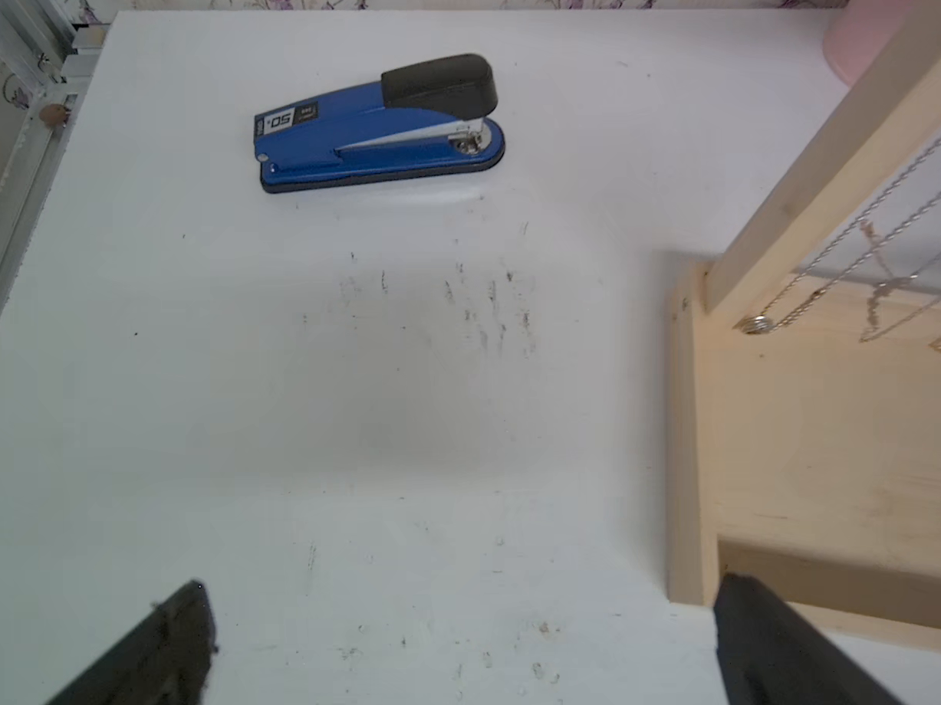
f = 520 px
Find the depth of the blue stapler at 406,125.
Roughly 30.1 centimetres.
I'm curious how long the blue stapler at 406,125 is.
Maybe 14.2 centimetres.
